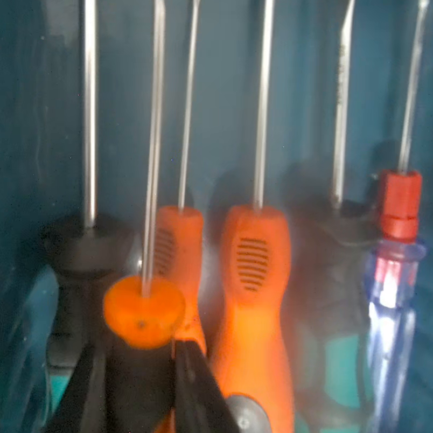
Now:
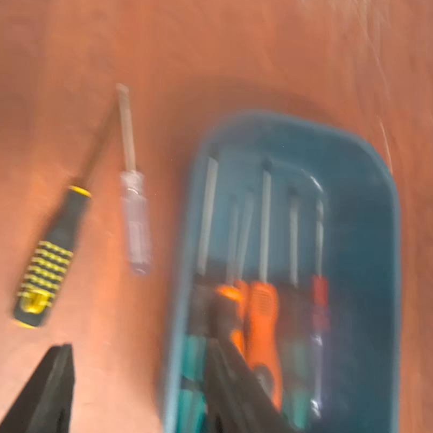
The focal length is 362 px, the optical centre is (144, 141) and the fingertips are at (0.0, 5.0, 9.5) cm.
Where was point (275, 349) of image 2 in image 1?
[280, 357]
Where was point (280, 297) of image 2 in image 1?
[297, 236]
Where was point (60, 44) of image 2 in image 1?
out of view
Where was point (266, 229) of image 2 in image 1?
[262, 77]
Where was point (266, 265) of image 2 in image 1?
[263, 164]
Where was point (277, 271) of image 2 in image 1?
[295, 172]
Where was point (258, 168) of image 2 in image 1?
out of view
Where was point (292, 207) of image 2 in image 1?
[338, 7]
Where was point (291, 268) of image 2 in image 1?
[329, 163]
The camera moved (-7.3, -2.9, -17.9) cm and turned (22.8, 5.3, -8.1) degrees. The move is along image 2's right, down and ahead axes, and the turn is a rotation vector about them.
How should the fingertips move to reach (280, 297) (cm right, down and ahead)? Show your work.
Same point in image 1: (297, 236)
Lens distortion: small
Corrected for the turn = (297, 236) rotated by (-22.8, -5.3, 8.1) degrees = (259, 435)
Disparity in y = 435 − 297 = 138 px
Pixels from centre = 435 − 141 = 294 px
Depth = (focal length × move down − pixels from centre × move ahead) ÷ disparity = (362 × (-2.9) − 294 × (-17.9)) ÷ 138 = (-1049.8 − (-5262.6)) ÷ 138 = 4212.8 ÷ 138 = 30.5 cm
Right of the camera ≈ 11.4 cm
Down from the camera ≈ 12.2 cm
From the fingertips = (right, down, depth) − fingertips = (11.4, 12.2, 30.5) − (0.0, 5.0, 9.5) = (11.4, 7.2, 21.0) cm
Between the fingers? no
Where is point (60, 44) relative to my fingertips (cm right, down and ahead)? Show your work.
Same point in image 1: out of view, so can't triangulate
Estimated depth ≈ 30.6 cm
Right of the camera ≈ -7.1 cm
Down from the camera ≈ -7.7 cm
From the fingertips = (right, down, depth) − fingertips = (-7.1, -7.7, 30.6) − (0.0, 5.0, 9.5) = (-7.1, -12.7, 21.1) cm
Between the fingers? no
